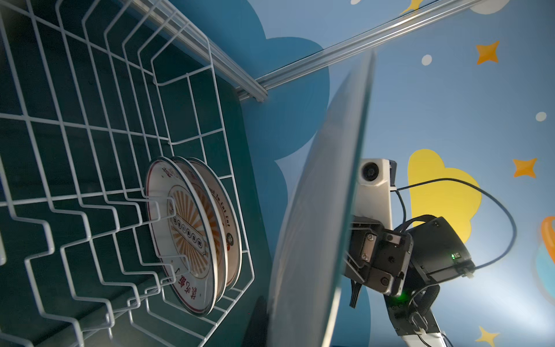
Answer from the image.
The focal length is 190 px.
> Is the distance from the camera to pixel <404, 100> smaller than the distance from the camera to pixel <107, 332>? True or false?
False.
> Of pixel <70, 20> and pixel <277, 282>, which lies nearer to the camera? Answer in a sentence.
Of pixel <70, 20> and pixel <277, 282>, the one in front from the camera's view is pixel <277, 282>.
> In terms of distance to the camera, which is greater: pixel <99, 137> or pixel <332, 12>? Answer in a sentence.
Seen from the camera, of pixel <99, 137> and pixel <332, 12> the further one is pixel <332, 12>.
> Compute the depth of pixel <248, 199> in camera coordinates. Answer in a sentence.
Along the camera's viewing axis, pixel <248, 199> is 63.1cm out.
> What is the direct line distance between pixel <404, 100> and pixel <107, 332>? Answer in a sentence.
Pixel <107, 332> lies at a distance from pixel <404, 100> of about 81.9cm.
